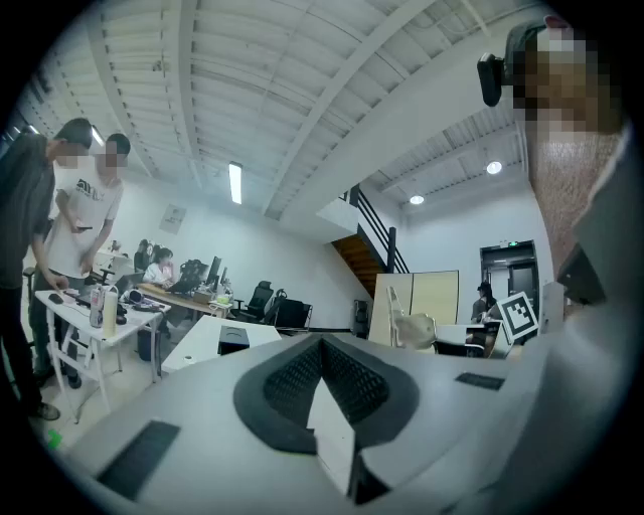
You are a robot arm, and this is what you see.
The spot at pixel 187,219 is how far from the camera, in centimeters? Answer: 316.8 cm.
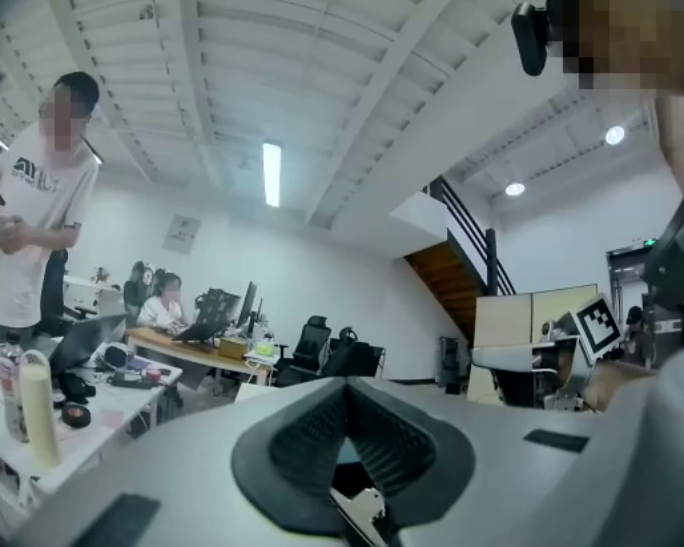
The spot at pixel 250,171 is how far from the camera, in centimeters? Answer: 322.5 cm.
